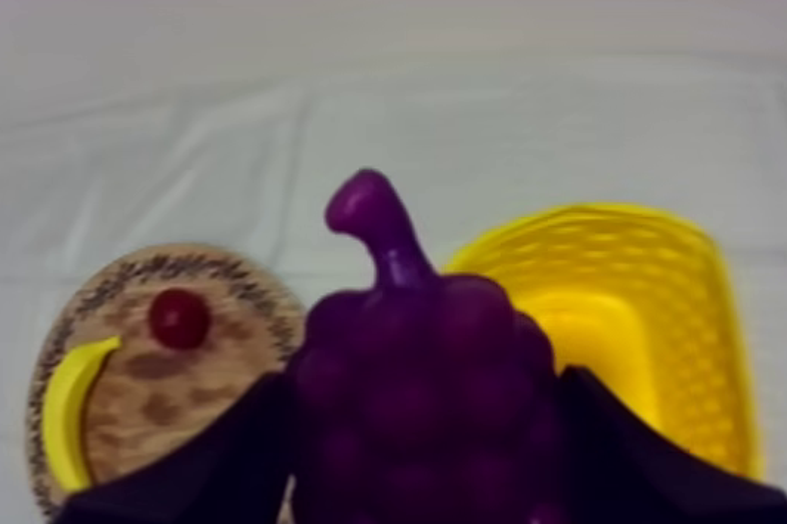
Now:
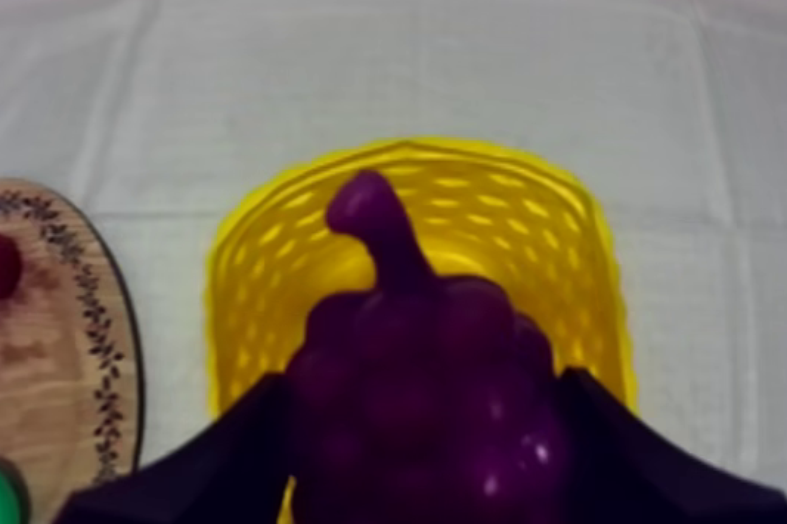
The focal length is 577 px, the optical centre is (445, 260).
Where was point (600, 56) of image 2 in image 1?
[700, 122]
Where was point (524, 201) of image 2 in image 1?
[660, 248]
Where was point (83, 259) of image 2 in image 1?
[276, 312]
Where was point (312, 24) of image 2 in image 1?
[459, 106]
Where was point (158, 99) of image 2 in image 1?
[330, 174]
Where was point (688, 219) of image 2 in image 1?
[782, 254]
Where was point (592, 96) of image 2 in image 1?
[697, 157]
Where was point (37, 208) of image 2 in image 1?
[226, 269]
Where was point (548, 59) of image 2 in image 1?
[659, 128]
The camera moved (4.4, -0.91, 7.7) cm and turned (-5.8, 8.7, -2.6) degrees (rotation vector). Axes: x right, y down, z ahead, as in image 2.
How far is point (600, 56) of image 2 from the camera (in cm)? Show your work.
Same point in image 1: (700, 122)
Lens distortion: too large to triangulate
Depth by eye ≈ 39.3 cm
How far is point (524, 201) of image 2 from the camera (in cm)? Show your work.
Same point in image 1: (660, 248)
Lens distortion: too large to triangulate
Depth by eye ≈ 28.7 cm
